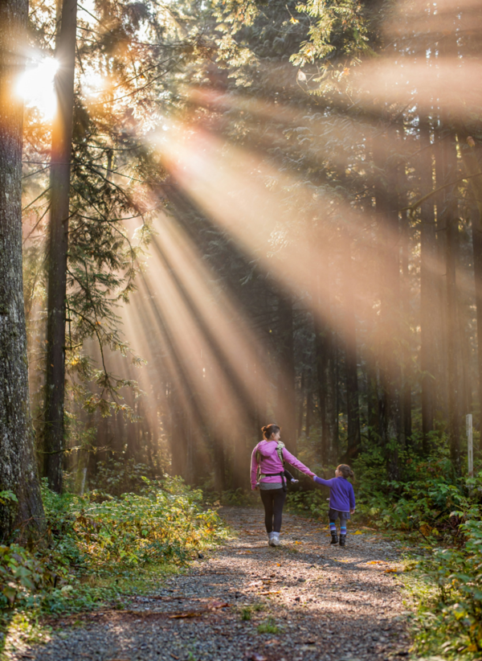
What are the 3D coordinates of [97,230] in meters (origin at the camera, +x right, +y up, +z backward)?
(-3.35, 2.34, -11.53)

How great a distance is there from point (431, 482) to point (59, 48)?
38.1 ft

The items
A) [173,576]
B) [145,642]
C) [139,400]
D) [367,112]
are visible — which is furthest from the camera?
[139,400]

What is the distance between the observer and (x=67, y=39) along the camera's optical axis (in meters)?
10.2

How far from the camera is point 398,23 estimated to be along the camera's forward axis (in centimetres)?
1249

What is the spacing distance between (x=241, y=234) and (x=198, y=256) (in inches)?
107

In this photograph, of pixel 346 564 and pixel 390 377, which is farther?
pixel 390 377

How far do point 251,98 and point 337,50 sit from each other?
167 inches

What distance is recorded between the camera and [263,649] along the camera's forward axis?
3.54m

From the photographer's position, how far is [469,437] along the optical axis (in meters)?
8.90

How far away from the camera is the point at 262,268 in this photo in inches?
731

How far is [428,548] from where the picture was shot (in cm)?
738

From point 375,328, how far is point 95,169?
816 centimetres

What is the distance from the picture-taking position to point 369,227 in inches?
559

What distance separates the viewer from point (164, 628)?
3.96m

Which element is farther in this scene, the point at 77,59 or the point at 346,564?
the point at 77,59

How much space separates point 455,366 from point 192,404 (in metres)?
13.6

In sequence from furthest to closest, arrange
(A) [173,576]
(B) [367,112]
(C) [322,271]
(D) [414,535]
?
(C) [322,271] > (B) [367,112] > (D) [414,535] > (A) [173,576]

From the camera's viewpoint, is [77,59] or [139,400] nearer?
[77,59]

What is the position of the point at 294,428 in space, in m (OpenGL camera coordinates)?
(2.08, -3.80, -19.22)

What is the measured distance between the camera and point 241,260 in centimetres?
2012

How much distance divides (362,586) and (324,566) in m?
1.35

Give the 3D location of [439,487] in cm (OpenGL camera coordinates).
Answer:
(370, -292, -916)
